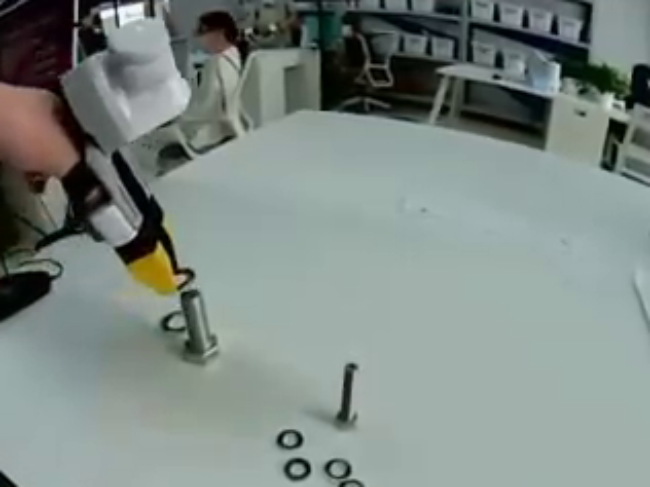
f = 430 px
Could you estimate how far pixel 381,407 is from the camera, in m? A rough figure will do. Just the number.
0.3
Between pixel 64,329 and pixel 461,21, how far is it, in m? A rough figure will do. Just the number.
6.0
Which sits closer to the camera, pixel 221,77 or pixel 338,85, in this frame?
pixel 221,77
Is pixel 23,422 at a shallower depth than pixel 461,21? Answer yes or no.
Yes.
